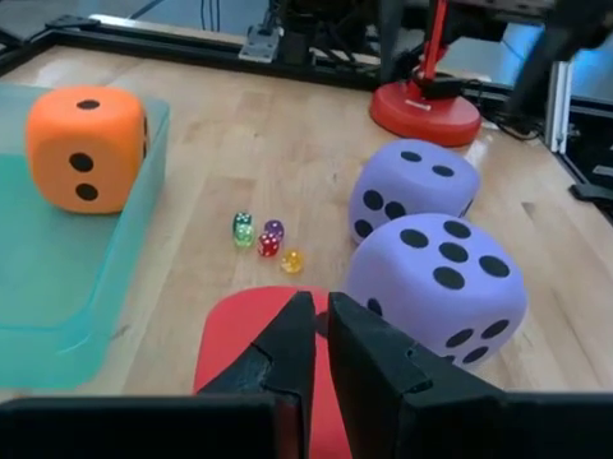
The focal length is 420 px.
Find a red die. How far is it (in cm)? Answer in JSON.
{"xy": [268, 241], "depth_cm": 33.1}
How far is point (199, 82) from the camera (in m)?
0.576
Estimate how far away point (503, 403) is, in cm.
3.7
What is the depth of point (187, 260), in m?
0.320
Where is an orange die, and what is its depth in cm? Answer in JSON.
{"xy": [87, 128], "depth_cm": 29.6}
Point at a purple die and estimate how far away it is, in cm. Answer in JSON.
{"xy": [433, 276], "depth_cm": 22.4}
